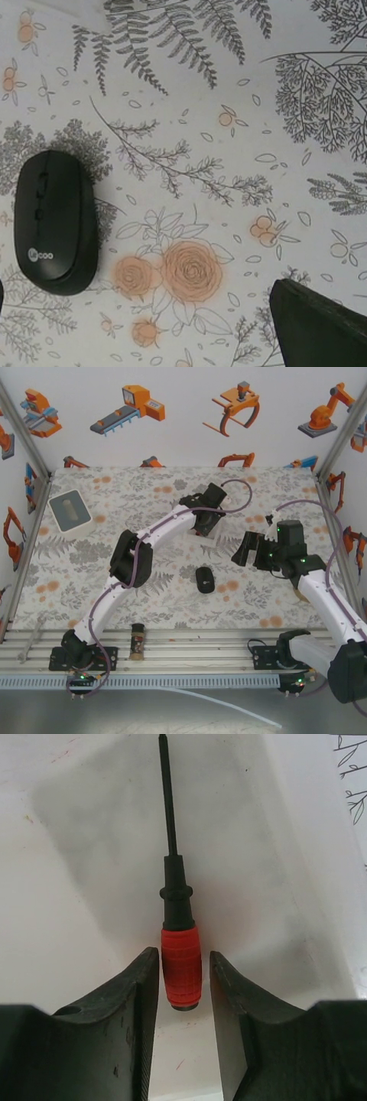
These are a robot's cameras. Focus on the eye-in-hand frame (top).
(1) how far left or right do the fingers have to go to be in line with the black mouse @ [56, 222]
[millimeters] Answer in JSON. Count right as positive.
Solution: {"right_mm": -51}
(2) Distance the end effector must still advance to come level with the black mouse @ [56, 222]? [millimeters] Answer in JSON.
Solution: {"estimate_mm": 100}
